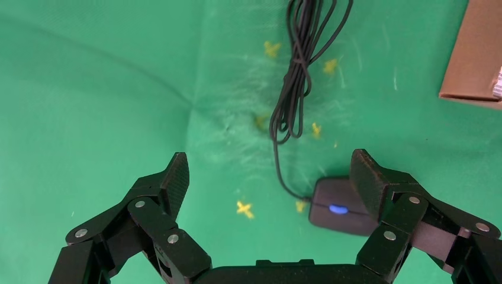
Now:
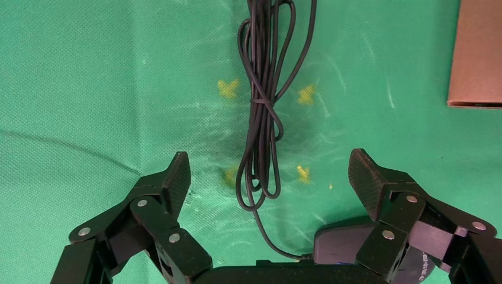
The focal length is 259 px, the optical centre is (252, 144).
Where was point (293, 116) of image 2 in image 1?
[317, 81]
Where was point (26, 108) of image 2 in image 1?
[116, 35]
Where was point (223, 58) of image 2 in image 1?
[272, 23]
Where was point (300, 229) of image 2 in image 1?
[305, 176]
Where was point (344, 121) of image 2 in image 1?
[356, 93]
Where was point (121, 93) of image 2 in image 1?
[189, 37]
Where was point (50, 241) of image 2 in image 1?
[113, 146]
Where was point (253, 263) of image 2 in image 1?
[264, 196]
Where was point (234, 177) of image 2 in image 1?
[264, 122]
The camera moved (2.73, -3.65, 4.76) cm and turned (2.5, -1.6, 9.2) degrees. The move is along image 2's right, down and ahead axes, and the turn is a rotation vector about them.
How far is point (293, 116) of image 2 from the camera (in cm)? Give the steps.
Same point in image 1: (317, 81)
Lens distortion: small
With the camera's turn undone = (317, 81) rotated by (-2.5, 1.6, -9.2) degrees = (314, 82)
Parallax in y = 82 - 116 = -34 px
Pixels from centre = 82 - 144 = -62 px
Depth = (focal length * move down - pixels from centre * move ahead) / parallax = (259 * (-3.65) - (-62) * 4.76) / (-34) = (-945.35 - (-295.12)) / (-34) = -650.23 / (-34) = 19.1 cm
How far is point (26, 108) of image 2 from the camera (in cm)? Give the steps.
Same point in image 1: (116, 35)
Lens distortion: small
With the camera's turn undone = (116, 35) rotated by (-2.5, 1.6, -9.2) degrees = (113, 71)
Parallax in x = 113 - 26 = 87 px
Pixels from centre = 113 - 252 = -139 px
Depth = (focal length * move right - pixels from centre * move ahead) / parallax = (259 * 2.73 - (-139) * 4.76) / 87 = (707.07 - (-661.64)) / 87 = 1368.71 / 87 = 15.7 cm
